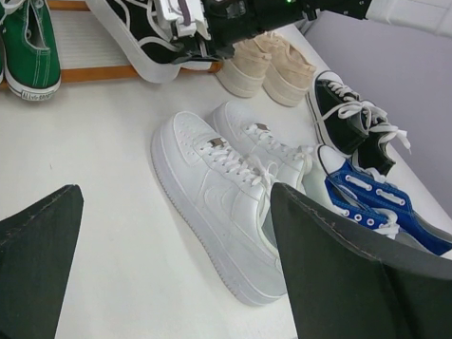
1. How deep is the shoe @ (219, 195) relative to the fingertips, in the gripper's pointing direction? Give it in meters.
Approx. 0.157 meters.
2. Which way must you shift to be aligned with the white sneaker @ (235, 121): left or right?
Right.
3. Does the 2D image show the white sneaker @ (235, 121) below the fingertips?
No.
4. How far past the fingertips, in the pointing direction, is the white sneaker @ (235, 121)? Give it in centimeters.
Approx. 31.1 centimeters.
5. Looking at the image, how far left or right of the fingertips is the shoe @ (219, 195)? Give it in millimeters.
53 millimeters right.
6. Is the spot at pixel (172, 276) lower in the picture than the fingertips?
Yes.
